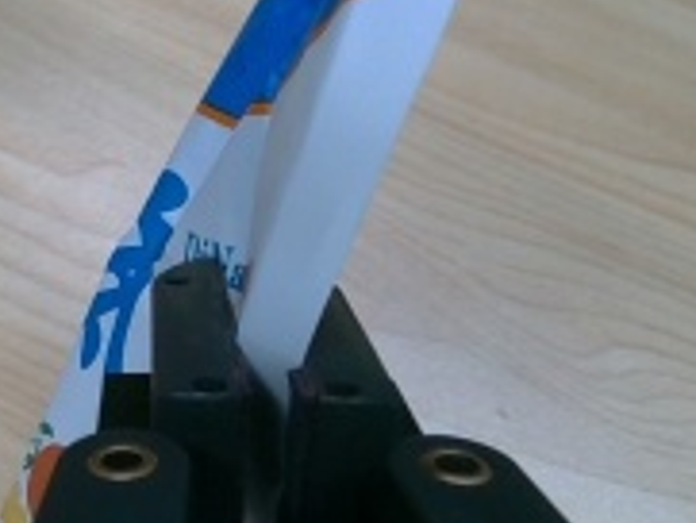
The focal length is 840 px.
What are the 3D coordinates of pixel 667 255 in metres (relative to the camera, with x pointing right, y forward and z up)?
(0.088, 0.260, 0.001)

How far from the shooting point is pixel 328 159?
8.4cm

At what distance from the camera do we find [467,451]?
3.08 inches

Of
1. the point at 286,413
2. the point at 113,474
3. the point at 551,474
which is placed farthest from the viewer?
the point at 551,474

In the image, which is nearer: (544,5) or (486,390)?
(486,390)

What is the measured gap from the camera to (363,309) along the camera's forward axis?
23.8 cm

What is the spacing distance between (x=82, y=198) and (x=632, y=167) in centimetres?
16.4

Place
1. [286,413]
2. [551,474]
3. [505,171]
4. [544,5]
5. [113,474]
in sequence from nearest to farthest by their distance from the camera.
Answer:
[113,474]
[286,413]
[551,474]
[505,171]
[544,5]

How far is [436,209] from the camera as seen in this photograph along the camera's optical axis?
0.257 metres

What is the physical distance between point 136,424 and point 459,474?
0.032 metres

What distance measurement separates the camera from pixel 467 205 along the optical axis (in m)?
0.259

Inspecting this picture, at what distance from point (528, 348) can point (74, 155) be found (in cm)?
14.3

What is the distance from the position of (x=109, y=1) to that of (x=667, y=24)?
18.3 centimetres

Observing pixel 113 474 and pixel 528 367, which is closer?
pixel 113 474

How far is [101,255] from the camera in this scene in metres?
0.235

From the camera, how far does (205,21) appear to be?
0.279m

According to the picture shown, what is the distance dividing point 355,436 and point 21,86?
0.722ft

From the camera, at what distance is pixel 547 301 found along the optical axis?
0.812 ft

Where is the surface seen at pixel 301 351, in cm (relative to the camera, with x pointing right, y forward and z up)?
(-0.5, 8.9, -1.0)

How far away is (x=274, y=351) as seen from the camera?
0.293 feet

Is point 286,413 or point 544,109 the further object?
point 544,109

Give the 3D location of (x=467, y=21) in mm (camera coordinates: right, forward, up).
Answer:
(37, 292, 79)

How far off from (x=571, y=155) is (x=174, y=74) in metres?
0.124
